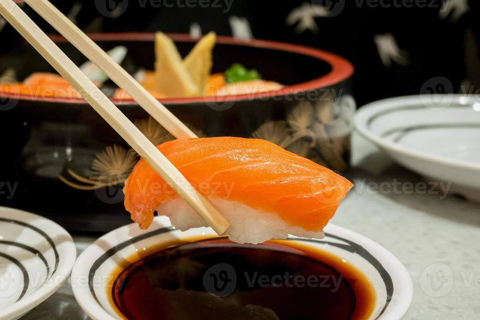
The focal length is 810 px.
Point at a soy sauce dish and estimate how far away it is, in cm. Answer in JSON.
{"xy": [242, 296], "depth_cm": 25.9}
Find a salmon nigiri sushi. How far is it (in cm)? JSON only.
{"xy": [240, 188], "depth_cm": 24.2}
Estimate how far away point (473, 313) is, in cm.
26.8
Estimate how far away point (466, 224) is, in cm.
33.6
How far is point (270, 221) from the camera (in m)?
0.25
